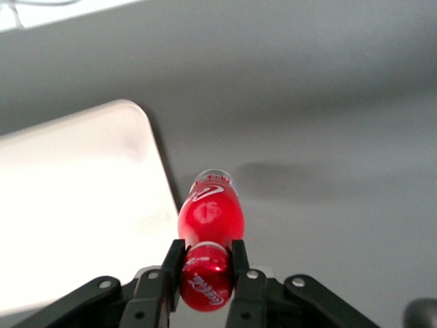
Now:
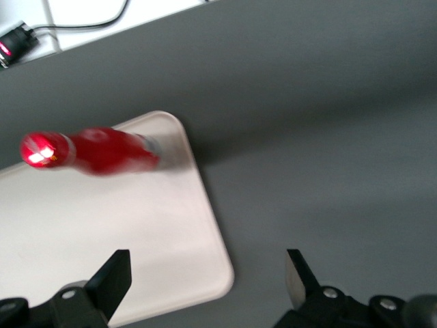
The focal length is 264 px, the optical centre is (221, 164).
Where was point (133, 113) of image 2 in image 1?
[100, 101]
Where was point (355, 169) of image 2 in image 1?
[307, 168]
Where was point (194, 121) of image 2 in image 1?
[160, 113]
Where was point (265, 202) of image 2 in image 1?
hidden
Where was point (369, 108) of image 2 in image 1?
[326, 112]
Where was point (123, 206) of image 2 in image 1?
[91, 189]
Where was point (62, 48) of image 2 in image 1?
[24, 26]
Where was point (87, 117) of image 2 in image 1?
[53, 102]
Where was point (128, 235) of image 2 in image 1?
[96, 216]
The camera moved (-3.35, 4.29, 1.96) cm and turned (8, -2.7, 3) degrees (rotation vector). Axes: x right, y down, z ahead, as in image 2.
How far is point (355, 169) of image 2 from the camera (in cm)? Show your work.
Same point in image 1: (307, 168)
Lens distortion: small
Without the rotation = (307, 168) rotated by (-8, 2.7, -3) degrees = (323, 201)
Parallax in x = 323 − 355 = -32 px
Pixels from centre = 323 − 221 = 102 px
Depth = (focal length × move right − pixels from centre × move ahead) ÷ parallax = (264 × (-3.35) − 102 × 1.96) ÷ (-32) = (-884.4 − 199.92) ÷ (-32) = -1084.32 ÷ (-32) = 33.9 cm
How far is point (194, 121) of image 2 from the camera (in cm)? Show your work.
Same point in image 1: (160, 113)
Lens distortion: small
Without the rotation = (160, 113) rotated by (-8, 2.7, -3) degrees = (172, 154)
Parallax in y = 154 − 121 = 33 px
Pixels from centre = 154 − 164 = -10 px
Depth = (focal length × move down − pixels from centre × move ahead) ÷ parallax = (264 × 4.29 − (-10) × 1.96) ÷ 33 = (1132.56 − (-19.6)) ÷ 33 = 1152.16 ÷ 33 = 34.9 cm
